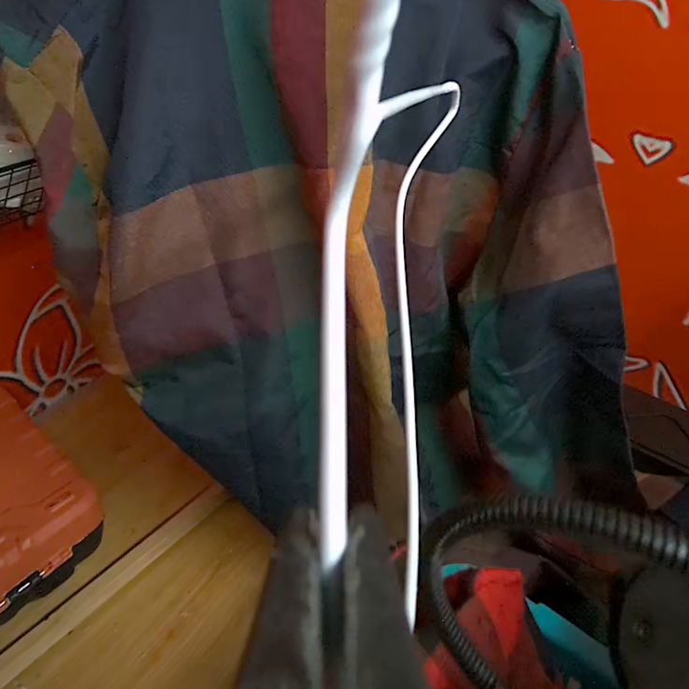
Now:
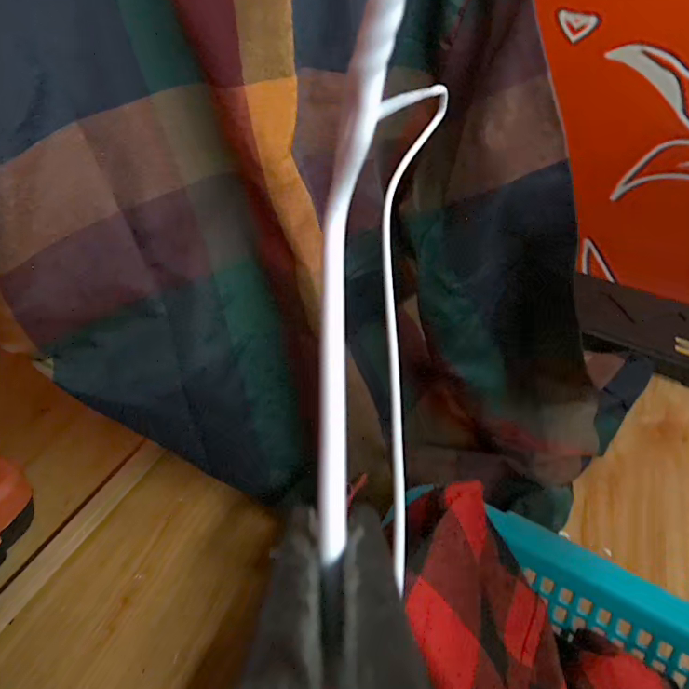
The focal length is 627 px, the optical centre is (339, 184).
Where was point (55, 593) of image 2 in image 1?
[110, 614]
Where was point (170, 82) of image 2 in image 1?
[269, 161]
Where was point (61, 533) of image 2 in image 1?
[123, 560]
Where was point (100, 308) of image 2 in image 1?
[187, 346]
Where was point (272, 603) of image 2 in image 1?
on the gripper
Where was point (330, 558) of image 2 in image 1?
on the gripper
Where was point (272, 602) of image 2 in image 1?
on the gripper
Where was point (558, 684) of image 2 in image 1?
out of view
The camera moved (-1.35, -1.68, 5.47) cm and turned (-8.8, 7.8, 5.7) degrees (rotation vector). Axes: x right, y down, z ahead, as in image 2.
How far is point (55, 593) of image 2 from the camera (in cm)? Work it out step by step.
In image 1: (110, 614)
Lens distortion: small, but non-square pixels can throw off triangulation
Depth by eye ≈ 43.4 cm
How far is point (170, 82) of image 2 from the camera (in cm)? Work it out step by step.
In image 1: (269, 161)
Lens distortion: small
Corrected for the turn = (269, 161) rotated by (8.8, -7.8, -5.7) degrees = (172, 73)
Disparity in y = 73 − 82 = -9 px, too small to triangulate
Depth by eye ≈ 34.3 cm
